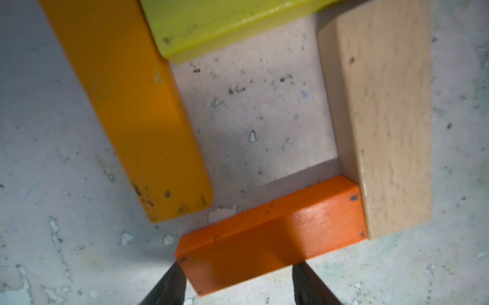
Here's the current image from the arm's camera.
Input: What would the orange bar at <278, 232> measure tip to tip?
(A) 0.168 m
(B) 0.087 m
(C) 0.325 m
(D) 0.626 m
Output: B
